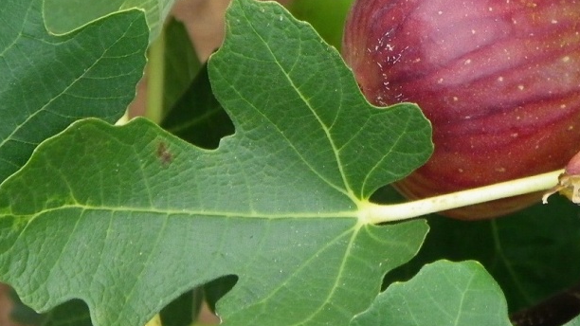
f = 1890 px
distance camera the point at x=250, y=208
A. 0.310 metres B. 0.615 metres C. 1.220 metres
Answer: A
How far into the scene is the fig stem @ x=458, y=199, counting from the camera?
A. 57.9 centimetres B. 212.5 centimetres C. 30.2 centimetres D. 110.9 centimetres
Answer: C
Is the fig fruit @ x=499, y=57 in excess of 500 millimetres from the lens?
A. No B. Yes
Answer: A
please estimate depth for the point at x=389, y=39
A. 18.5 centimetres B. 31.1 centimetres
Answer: B
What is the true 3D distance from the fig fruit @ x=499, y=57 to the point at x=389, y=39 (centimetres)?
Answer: 2.0 centimetres
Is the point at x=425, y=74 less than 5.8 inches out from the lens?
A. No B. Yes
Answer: A
